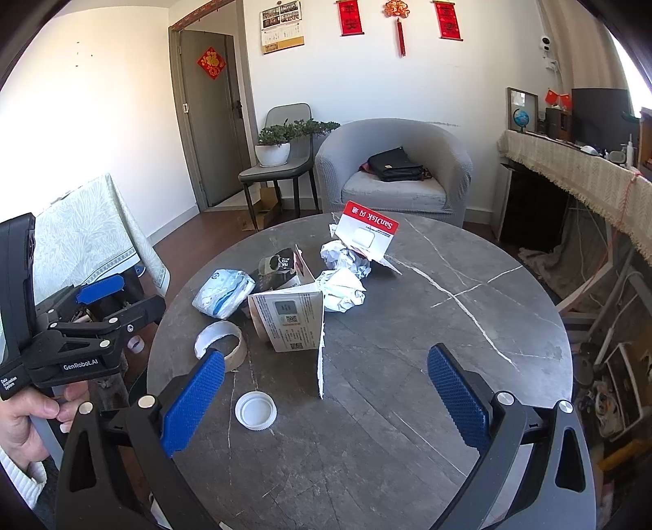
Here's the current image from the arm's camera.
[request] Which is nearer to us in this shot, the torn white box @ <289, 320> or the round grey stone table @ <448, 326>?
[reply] The torn white box
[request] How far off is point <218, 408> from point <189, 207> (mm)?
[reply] About 2462mm
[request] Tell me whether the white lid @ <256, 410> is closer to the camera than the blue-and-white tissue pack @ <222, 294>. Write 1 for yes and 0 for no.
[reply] 1
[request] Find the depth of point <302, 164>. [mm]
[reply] About 1349mm
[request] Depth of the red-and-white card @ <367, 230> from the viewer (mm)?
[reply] About 307mm
